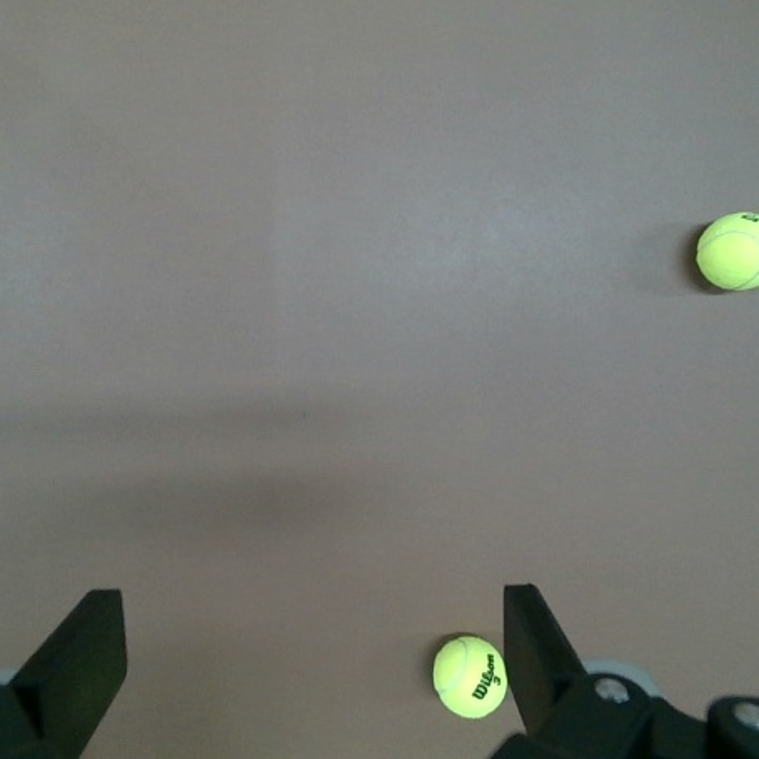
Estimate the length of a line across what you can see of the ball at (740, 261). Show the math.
True size ≈ 6.4 cm
Endpoints: (740, 212), (740, 289)
Size in pixels = 289 − 212 = 77 px
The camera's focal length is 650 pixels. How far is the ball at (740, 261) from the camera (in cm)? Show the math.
Distance from the camera = focal length × true size ÷ size in pixels = 650 × 6.4 ÷ 77 = 54.0 cm
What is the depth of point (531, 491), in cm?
61.1
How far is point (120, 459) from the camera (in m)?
0.619
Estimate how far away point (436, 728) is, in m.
0.635
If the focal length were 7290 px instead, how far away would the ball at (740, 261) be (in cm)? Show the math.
Distance from the camera = focal length × true size ÷ size in pixels = 7290 × 6.4 ÷ 77 = 605.9 cm
